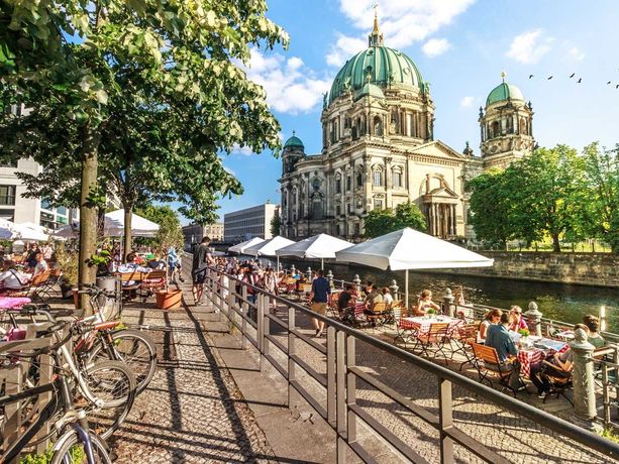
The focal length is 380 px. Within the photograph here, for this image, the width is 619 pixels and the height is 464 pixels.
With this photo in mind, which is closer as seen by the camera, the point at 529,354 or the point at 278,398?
the point at 278,398

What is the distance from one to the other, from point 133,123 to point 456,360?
8.45 m

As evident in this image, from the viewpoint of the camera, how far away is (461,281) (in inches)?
1559

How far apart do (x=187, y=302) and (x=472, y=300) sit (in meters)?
21.7

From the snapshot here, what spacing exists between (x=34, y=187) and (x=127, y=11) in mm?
22342

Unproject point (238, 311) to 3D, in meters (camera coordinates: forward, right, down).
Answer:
(7.49, -1.36, 1.54)

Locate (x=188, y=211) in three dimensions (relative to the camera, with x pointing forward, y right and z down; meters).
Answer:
(25.32, -7.88, -1.35)

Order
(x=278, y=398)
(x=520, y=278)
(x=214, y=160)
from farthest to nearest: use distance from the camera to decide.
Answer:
(x=520, y=278)
(x=214, y=160)
(x=278, y=398)

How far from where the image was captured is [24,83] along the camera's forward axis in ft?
12.9

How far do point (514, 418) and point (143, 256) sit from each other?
27.0 metres

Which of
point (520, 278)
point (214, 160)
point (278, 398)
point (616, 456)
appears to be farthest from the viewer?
point (520, 278)

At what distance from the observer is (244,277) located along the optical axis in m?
12.9

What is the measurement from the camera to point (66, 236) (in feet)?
73.2

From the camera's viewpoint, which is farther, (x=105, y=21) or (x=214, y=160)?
(x=214, y=160)

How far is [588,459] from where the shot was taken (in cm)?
447

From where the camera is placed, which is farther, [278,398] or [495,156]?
[495,156]

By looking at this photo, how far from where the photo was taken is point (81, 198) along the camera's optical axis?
647cm

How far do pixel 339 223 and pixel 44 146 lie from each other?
70.8 metres

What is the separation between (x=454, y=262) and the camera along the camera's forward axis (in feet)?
32.7

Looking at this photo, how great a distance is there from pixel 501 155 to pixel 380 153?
26.4m

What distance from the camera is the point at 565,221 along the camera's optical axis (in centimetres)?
3725

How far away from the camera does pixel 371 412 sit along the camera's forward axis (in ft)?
17.9

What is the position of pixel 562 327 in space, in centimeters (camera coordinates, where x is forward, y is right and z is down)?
(1397, 947, 356)
